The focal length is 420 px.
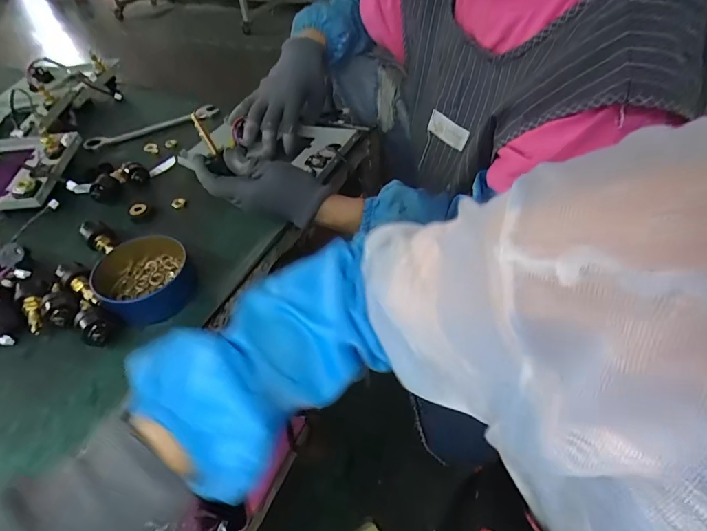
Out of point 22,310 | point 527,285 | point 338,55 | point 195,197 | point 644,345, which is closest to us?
point 644,345

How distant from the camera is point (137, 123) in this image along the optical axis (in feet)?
2.391

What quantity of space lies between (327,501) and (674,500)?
0.899 metres

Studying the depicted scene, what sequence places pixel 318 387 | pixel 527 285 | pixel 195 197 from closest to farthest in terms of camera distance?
pixel 527 285 → pixel 318 387 → pixel 195 197

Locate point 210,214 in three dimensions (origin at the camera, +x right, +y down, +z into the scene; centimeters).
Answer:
(-18.6, -6.6, 54.9)

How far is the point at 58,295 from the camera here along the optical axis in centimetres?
42.6

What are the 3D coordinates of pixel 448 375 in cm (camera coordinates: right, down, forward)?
(6.7, 7.8, 29.9)

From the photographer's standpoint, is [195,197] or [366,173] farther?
[366,173]

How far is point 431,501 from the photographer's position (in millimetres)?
973

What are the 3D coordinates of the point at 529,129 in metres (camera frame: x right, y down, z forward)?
(0.174, -0.135, 0.418)

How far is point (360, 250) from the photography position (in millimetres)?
310

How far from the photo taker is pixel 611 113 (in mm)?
370

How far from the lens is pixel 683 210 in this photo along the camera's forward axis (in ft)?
0.466

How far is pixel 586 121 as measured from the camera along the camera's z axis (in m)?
0.381

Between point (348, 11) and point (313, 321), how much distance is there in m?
0.528

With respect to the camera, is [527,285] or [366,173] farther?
[366,173]

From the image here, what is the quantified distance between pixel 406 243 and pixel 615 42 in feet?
0.880

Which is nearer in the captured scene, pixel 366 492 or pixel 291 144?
pixel 291 144

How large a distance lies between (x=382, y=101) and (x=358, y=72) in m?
0.059

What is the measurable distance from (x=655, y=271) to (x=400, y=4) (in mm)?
501

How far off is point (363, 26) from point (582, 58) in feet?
1.151

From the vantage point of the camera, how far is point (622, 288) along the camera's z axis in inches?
6.10

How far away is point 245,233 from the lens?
0.514 m
